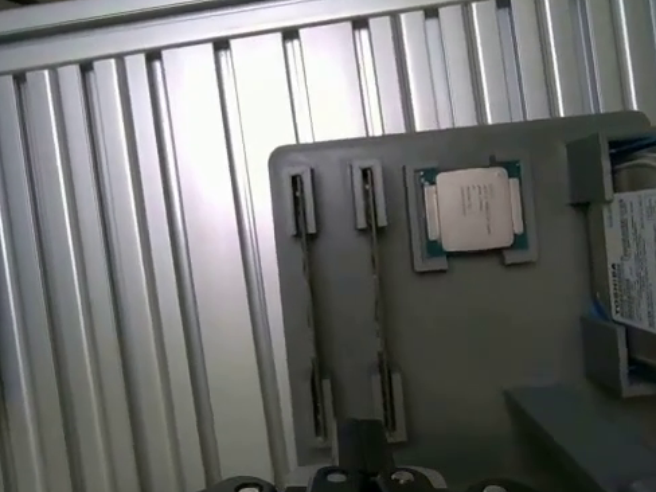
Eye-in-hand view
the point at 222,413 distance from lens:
30.4 centimetres
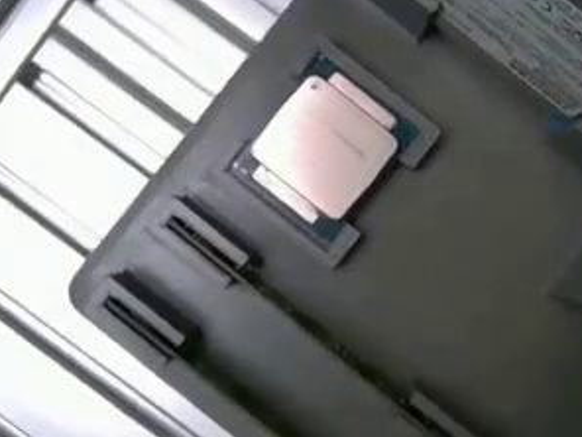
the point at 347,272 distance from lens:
29.1 centimetres
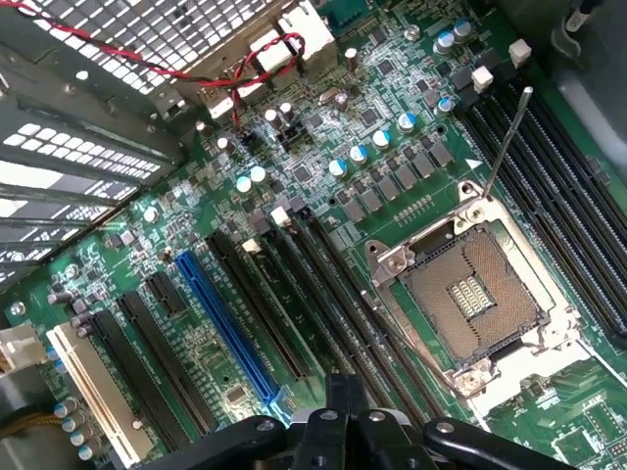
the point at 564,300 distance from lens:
19.2 centimetres
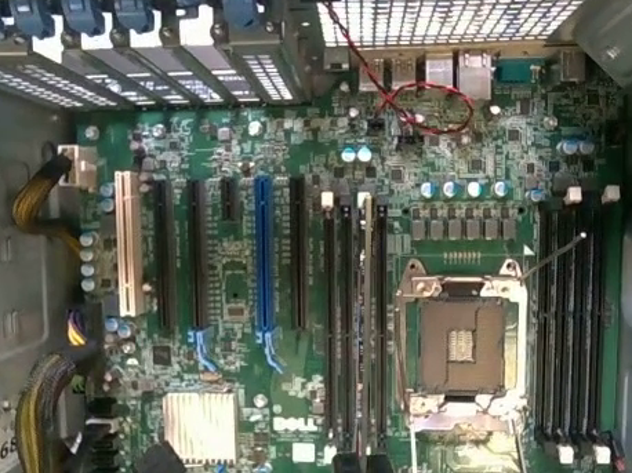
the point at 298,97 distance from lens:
31.0 centimetres
